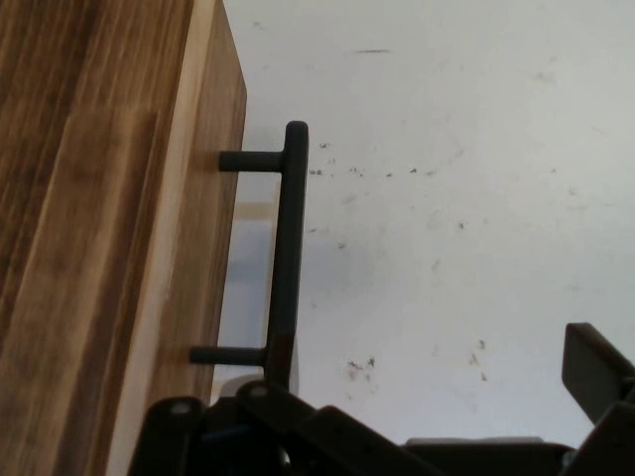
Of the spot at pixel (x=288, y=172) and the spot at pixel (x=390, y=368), the spot at pixel (x=288, y=172) is higher.
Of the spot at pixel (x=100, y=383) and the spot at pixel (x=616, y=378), the spot at pixel (x=100, y=383) is lower.
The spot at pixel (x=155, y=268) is 124 millimeters above the work surface.
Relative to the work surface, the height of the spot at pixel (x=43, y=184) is 140 millimeters.
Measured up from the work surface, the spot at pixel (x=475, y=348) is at 0 millimeters.
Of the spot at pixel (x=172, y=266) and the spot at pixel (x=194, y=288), the spot at pixel (x=172, y=266) is higher.
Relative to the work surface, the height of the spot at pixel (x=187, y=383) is 64 millimeters.
